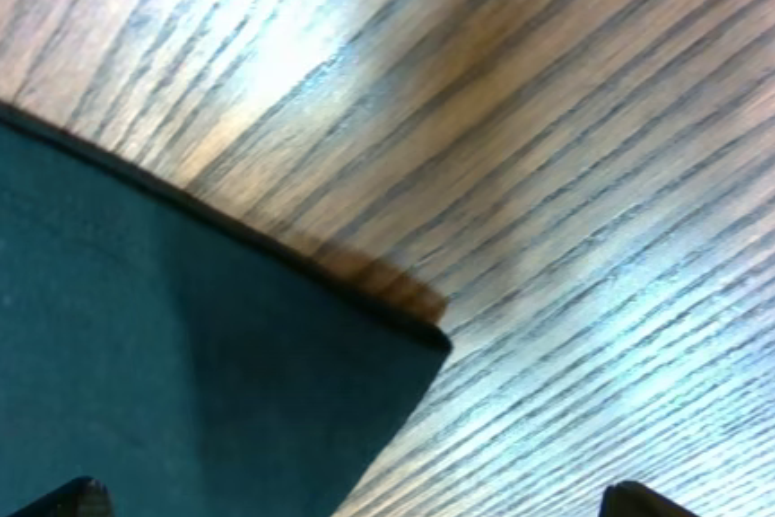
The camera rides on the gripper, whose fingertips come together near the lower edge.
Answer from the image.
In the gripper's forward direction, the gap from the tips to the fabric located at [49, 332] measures 0.051 metres.
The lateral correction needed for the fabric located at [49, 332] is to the left.
